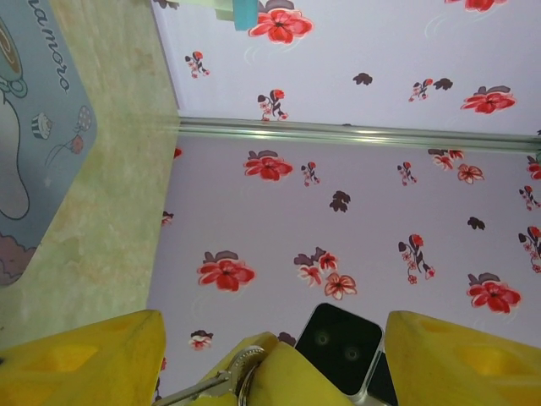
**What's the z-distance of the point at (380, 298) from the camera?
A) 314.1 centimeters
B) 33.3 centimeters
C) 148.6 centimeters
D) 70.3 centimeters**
D

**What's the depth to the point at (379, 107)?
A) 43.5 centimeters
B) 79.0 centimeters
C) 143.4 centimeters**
B

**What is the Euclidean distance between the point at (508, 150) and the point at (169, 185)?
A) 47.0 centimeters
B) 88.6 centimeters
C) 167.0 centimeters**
B

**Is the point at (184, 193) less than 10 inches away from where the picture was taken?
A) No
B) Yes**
A

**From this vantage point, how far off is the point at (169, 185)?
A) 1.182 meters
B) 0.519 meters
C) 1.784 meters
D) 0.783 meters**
D

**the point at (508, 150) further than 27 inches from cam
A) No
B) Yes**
B

